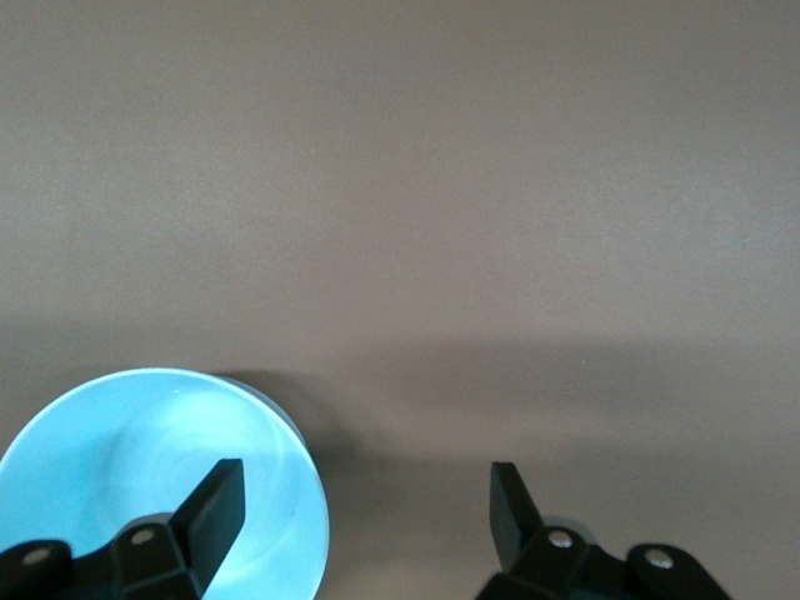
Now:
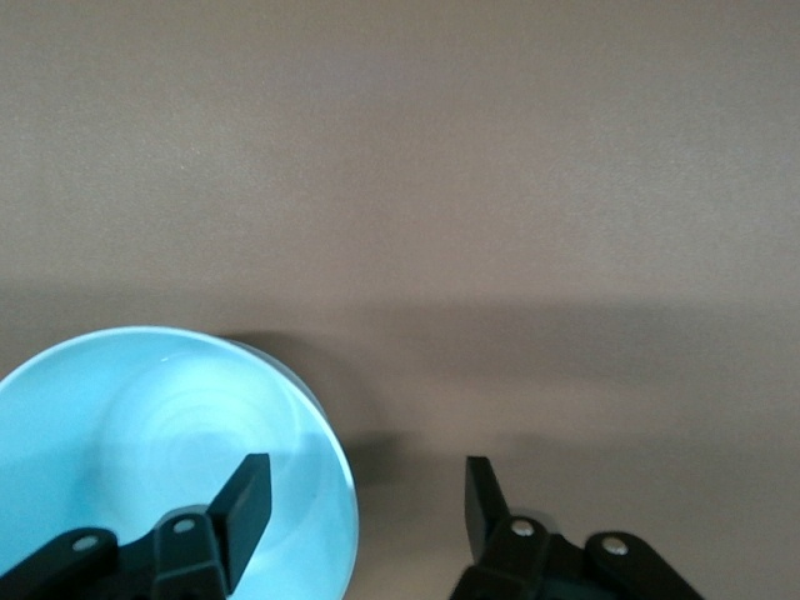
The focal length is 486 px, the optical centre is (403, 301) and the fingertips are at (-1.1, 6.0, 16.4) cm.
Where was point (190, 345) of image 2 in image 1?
[189, 383]
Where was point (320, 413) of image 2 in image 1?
[300, 439]
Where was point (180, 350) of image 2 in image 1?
[180, 387]
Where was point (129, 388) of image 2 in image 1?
[135, 419]
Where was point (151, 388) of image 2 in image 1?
[154, 419]
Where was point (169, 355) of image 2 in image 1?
[170, 392]
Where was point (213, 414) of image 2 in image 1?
[208, 440]
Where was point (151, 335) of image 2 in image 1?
[156, 375]
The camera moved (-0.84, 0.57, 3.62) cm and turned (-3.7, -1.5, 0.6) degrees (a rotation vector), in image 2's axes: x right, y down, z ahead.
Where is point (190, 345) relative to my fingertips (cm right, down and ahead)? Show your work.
Match in image 1: (189, 383)
Lens distortion: small
Without the rotation = (189, 383) rotated by (3.7, 1.5, -0.6) degrees = (207, 352)
Disparity in x = 207 - 190 = 17 px
Pixels from centre = 207 - 403 = -196 px
Depth = (focal length * move right - pixels from centre * move ahead) / disparity = (486 * (-0.84) - (-196) * 3.62) / 17 = (-408.24 - (-709.52)) / 17 = 301.28 / 17 = 17.7 cm
Right of the camera = (x - centre x) * depth / focal length = (190 - 403) * 17.7 / 486 = -7.8 cm
Down from the camera = (y - centre y) * depth / focal length = (345 - 301) * 17.7 / 486 = 1.6 cm
Offset = (right, down, depth) - fingertips = (-7.8, 1.6, 17.7) - (-1.1, 6.0, 16.4) = (-6.7, -4.4, 1.3) cm
If I closed now, would that point be between the fingertips? no
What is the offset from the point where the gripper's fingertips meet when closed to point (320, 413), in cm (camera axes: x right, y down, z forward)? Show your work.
Match in image 1: (300, 439)
Lens distortion: small
Without the rotation = (300, 439) rotated by (3.7, 1.5, -0.6) degrees = (316, 406)
Disparity in y = 406 - 413 = -7 px, too small to triangulate
Depth by eye ≈ 14.5 cm
Right of the camera = (x - centre x) * depth / focal length = (320 - 403) * 14.5 / 486 = -2.5 cm
Down from the camera = (y - centre y) * depth / focal length = (413 - 301) * 14.5 / 486 = 3.3 cm
Offset = (right, down, depth) - fingertips = (-2.5, 3.3, 14.5) - (-1.1, 6.0, 16.4) = (-1.4, -2.7, -1.9) cm
If I closed now, would that point be between the fingertips? no
